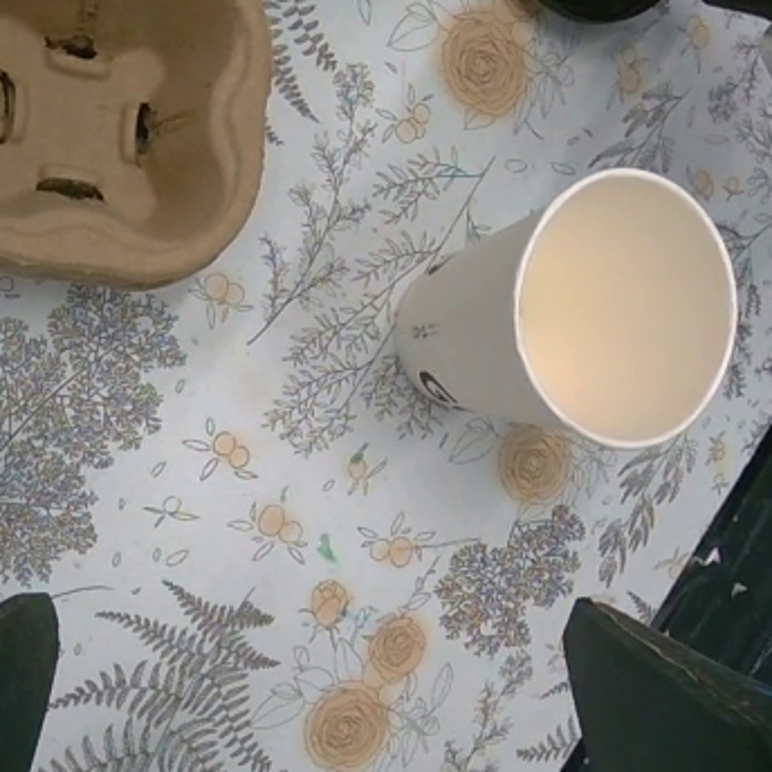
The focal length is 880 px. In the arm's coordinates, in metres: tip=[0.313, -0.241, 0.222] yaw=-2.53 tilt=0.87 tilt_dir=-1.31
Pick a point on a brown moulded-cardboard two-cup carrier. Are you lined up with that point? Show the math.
Brown moulded-cardboard two-cup carrier: at (70, 113)
Spot straight below the gripper: (112, 522)
Gap right in the picture ≈ -0.019 m
Gap up in the picture ≈ 0.139 m
Picture right, in the arm's axes = (cos(yaw), sin(yaw)) = (cos(-2.53), sin(-2.53)) = (-0.819, -0.574)
Picture up, in the arm's axes = (-sin(yaw), cos(yaw)) = (0.574, -0.819)
Move = gap right * picture right + gap up * picture up = -0.019 * (-0.819, -0.574) + 0.139 * (0.574, -0.819) = (0.095, -0.103) m
New position = tip + move = (0.313, -0.241) + (0.095, -0.103) = (0.408, -0.344) m
Distance to move = sqrt(0.095^2 + (-0.103)^2) = 0.140 m
Lined up (within 0.02 m)? 0.140 >= 0.02, so no
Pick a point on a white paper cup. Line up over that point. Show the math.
White paper cup: at (584, 319)
Spot straight below the gripper: (112, 522)
Gap right in the picture ≈ 0.172 m
Gap up in the picture ≈ 0.080 m
Picture right, in the arm's axes = (cos(yaw), sin(yaw)) = (cos(-2.53), sin(-2.53)) = (-0.819, -0.574)
Picture up, in the arm's axes = (-sin(yaw), cos(yaw)) = (0.574, -0.819)
Move = gap right * picture right + gap up * picture up = 0.172 * (-0.819, -0.574) + 0.080 * (0.574, -0.819) = (-0.095, -0.164) m
New position = tip + move = (0.313, -0.241) + (-0.095, -0.164) = (0.218, -0.405) m
Distance to move = sqrt((-0.095)^2 + (-0.164)^2) = 0.190 m
Lined up before the move (within 0.02 m)? 0.190 >= 0.02, so no
